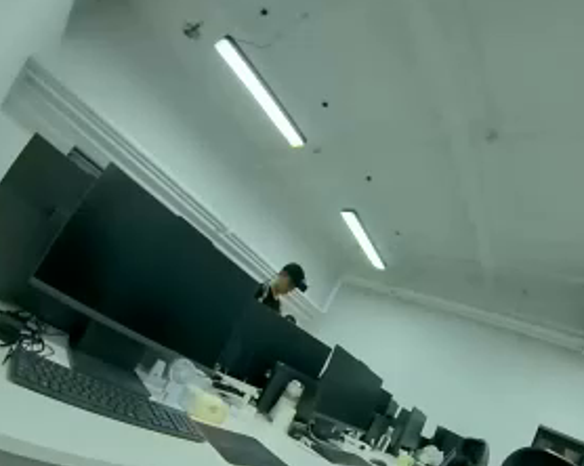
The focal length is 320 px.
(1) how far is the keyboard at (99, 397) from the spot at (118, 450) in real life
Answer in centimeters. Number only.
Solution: 13.6
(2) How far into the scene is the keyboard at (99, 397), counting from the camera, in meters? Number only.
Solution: 0.486
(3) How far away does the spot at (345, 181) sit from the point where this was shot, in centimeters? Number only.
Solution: 410.5
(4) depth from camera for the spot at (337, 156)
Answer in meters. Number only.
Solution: 3.830
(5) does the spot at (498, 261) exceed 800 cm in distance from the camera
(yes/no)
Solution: No.
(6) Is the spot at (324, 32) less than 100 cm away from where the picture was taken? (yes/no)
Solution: No.
